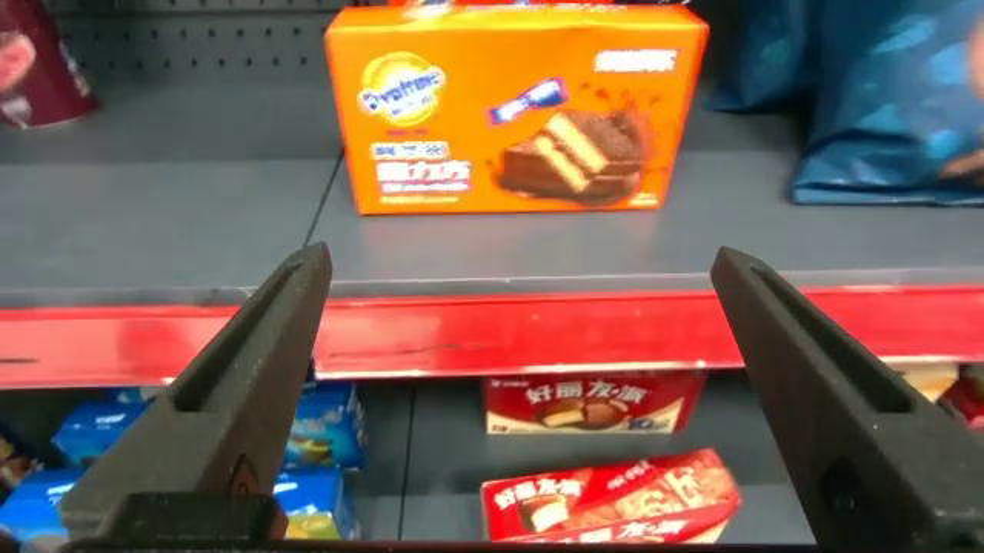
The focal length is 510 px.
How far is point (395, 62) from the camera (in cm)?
23.5
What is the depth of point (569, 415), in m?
0.661
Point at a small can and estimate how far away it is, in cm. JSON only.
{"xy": [46, 92], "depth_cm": 37.2}
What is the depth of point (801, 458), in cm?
8.9
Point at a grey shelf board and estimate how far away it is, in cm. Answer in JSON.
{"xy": [463, 458], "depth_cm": 64.7}
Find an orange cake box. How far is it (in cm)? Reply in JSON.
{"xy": [514, 105], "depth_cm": 25.5}
